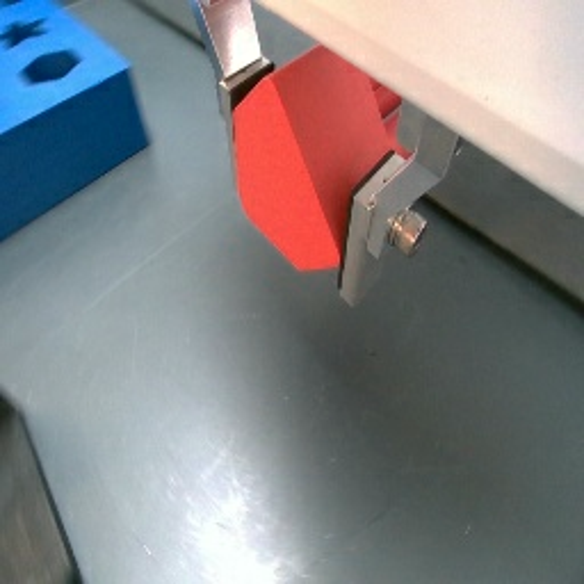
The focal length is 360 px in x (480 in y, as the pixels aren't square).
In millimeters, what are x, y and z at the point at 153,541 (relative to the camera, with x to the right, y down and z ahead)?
(-57, 81, 152)

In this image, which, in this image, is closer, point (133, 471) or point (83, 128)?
point (133, 471)

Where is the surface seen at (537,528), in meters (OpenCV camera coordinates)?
(0.106, 0.075, 0.149)

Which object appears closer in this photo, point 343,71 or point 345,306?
point 343,71

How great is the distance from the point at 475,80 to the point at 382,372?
140 millimetres

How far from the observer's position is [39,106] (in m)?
0.237

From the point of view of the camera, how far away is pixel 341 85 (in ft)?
0.422

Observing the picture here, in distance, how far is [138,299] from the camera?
21.8cm

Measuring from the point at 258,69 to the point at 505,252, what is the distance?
0.564 feet

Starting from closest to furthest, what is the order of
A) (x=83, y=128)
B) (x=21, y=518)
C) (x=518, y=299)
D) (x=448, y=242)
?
(x=21, y=518) < (x=518, y=299) < (x=448, y=242) < (x=83, y=128)

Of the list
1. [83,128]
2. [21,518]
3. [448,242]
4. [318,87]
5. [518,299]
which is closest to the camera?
[318,87]

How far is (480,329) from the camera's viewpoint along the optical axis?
0.647ft

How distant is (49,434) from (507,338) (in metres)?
0.244

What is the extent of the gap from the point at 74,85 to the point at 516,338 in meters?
0.310

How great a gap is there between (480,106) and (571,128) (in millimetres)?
14

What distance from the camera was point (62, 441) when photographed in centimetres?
17.6

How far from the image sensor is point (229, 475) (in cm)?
16.5

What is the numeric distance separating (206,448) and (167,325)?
0.063m

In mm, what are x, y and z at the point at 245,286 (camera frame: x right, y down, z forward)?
(-25, -3, 219)

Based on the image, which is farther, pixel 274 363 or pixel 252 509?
pixel 274 363

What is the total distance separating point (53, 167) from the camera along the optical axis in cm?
25.2

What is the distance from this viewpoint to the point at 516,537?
148 millimetres

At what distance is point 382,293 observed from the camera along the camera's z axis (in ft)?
0.698
